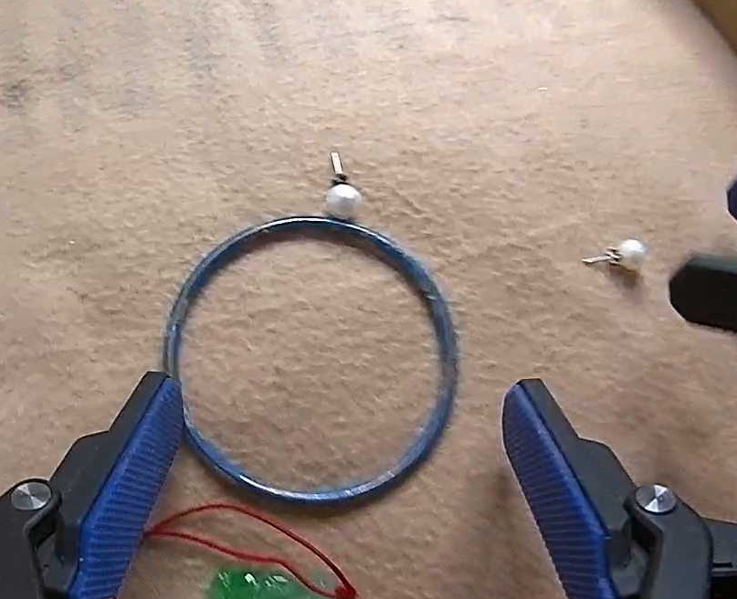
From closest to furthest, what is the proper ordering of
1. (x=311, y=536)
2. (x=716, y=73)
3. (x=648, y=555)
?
1. (x=648, y=555)
2. (x=311, y=536)
3. (x=716, y=73)

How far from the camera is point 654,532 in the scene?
2.82 inches

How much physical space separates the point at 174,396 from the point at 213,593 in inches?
1.92

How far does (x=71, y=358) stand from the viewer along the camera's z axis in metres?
0.13

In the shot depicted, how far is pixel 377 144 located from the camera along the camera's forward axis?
15.4cm

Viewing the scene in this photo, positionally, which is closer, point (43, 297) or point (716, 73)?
point (43, 297)

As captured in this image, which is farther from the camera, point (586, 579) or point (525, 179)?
point (525, 179)

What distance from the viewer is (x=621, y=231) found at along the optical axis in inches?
6.18

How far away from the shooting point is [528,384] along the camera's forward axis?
117mm

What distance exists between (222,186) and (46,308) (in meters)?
0.06

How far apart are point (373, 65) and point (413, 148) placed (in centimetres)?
3.2

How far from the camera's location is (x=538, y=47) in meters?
0.17

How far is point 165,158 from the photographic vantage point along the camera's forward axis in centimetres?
14.5

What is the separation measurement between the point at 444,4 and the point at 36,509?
18.8 centimetres

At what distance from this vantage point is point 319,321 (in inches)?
5.43

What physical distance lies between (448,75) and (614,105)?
0.06 meters

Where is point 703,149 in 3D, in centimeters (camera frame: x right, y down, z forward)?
(12.2, -5.1, 17.3)

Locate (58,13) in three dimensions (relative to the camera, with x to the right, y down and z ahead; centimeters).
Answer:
(-10.8, -9.8, 15.6)

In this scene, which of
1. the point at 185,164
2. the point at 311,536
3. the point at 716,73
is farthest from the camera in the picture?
the point at 716,73

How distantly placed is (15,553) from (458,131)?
151 millimetres

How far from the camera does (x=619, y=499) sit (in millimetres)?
80

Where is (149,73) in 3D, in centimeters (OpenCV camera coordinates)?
(-6.7, -6.8, 15.3)
